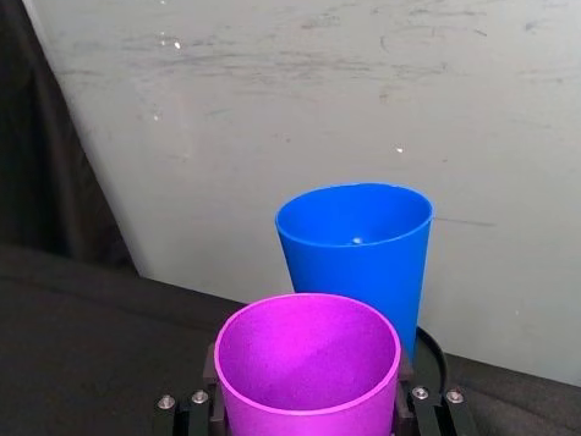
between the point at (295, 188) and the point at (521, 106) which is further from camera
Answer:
The point at (295, 188).
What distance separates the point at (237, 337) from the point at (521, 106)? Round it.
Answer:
Approximately 45 cm.
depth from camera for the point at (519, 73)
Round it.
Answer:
Approximately 48 cm.
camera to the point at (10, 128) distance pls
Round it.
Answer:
Approximately 75 cm.
